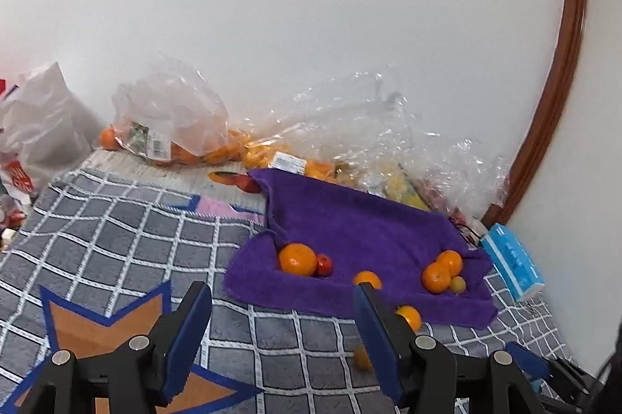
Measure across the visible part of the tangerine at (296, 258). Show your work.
Actual size ~ 4.0 cm
Endpoints: (278, 254), (317, 263)
Apparent size = sqrt((317 - 278)**2 + (263 - 254)**2) = 40 px
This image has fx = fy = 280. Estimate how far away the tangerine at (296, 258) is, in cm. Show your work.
Distance from the camera = focal length * actual size / apparent size = 280 * 4.0 / 40 = 28.0 cm
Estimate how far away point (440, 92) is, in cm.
48.9
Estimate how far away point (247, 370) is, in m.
0.20
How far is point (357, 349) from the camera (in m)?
0.23
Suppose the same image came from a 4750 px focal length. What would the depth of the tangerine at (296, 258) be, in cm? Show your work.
Distance from the camera = focal length * actual size / apparent size = 4750 * 4.0 / 40 = 475.0 cm
